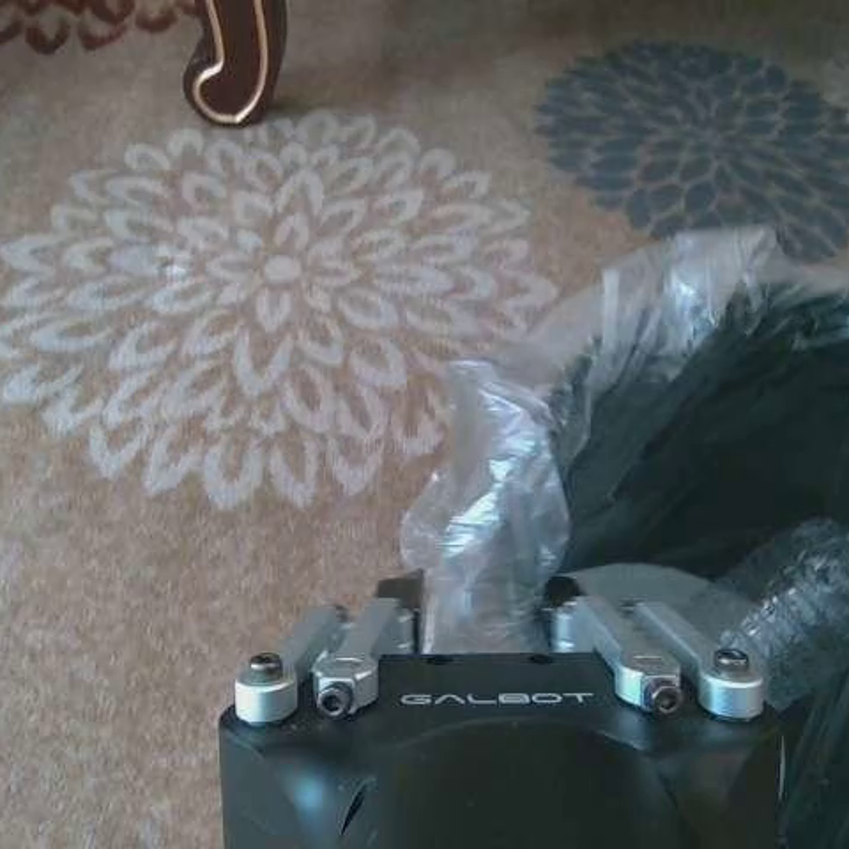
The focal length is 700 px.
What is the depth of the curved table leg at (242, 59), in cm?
64.2
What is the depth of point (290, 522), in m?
0.461
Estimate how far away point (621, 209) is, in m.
0.658
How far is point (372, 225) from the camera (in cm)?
62.0
